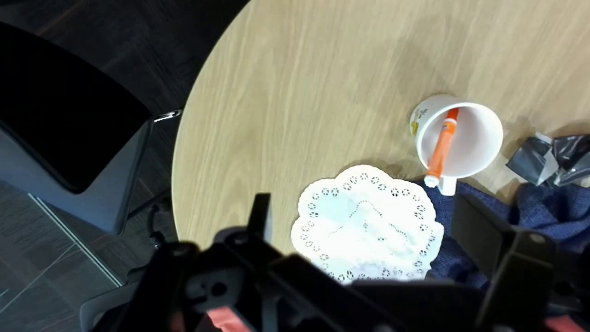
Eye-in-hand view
**Question:** Which one is farther, camera-wise: the round tan table @ (277, 106) or the orange marker @ (442, 146)? Answer in JSON.
**Answer:** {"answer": "round tan table"}

**Question:** Which one is farther, camera-wise: the crumpled black wrapper @ (548, 158) or the white scalloped doily @ (363, 226)? Answer in JSON.
**Answer:** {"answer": "white scalloped doily"}

**Question:** Which one is farther, camera-wise: the spot at pixel (78, 41) or the white mug @ (477, 138)? Answer in JSON.
**Answer:** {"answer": "spot at pixel (78, 41)"}

**Question:** Which one is farther, camera-wise: the spot at pixel (461, 268) or the spot at pixel (484, 265)? Answer in JSON.
**Answer:** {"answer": "spot at pixel (461, 268)"}

**Question:** Which one is farther, camera-wise: the spot at pixel (135, 277) or the spot at pixel (271, 18)? Answer in JSON.
**Answer:** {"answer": "spot at pixel (135, 277)"}

**Question:** how far apart the orange marker @ (442, 146) and the spot at pixel (461, 268)
(in centimetres) Round it. Answer in JSON.
**Answer:** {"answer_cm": 24}

